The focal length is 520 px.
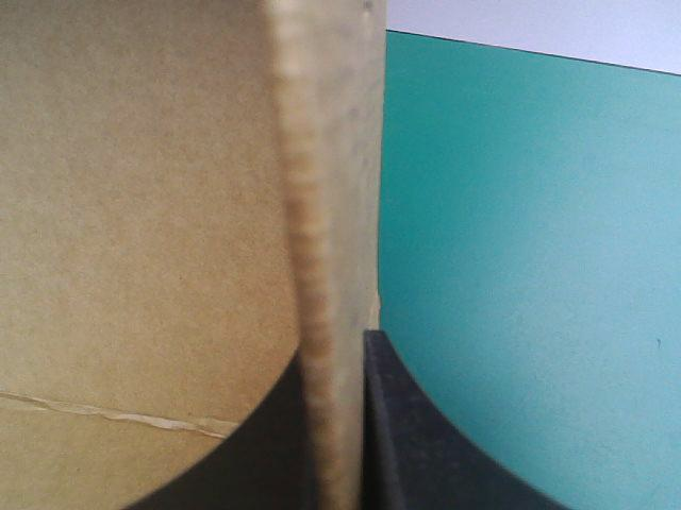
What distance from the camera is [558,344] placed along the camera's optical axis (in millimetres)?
362

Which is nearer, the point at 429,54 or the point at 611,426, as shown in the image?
the point at 611,426

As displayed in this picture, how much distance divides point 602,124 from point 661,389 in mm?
204

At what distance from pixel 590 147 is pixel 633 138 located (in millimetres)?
31

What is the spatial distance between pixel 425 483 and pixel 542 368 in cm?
32.7

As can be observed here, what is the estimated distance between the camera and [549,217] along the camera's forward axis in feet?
1.323

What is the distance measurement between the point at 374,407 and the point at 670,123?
0.413 meters

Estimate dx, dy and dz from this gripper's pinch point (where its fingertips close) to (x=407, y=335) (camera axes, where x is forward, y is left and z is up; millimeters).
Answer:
(279, -50, -48)

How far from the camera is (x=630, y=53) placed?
0.434 metres

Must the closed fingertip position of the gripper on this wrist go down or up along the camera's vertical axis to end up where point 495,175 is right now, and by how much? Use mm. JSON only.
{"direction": "up", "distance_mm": 77}

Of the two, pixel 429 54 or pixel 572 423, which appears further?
pixel 429 54

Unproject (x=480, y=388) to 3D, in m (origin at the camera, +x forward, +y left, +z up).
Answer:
(0.367, -0.098, -0.110)

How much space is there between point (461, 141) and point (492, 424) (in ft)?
0.764

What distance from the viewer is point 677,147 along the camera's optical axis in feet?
1.283

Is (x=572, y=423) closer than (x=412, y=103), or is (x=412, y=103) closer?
(x=572, y=423)

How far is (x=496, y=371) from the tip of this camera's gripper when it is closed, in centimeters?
27.7

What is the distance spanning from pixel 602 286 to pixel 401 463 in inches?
13.62

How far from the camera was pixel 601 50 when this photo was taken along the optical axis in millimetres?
445

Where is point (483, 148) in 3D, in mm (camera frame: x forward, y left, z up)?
(449, -123, 70)

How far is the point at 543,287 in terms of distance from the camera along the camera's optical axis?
1.254 feet

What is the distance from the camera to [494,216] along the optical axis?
41.9cm

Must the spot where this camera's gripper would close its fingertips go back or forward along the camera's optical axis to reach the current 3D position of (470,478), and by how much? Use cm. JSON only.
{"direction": "back", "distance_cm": 5.6}

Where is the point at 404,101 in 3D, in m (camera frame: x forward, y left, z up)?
(0.497, -0.062, 0.122)

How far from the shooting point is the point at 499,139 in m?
0.448

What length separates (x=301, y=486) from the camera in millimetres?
64
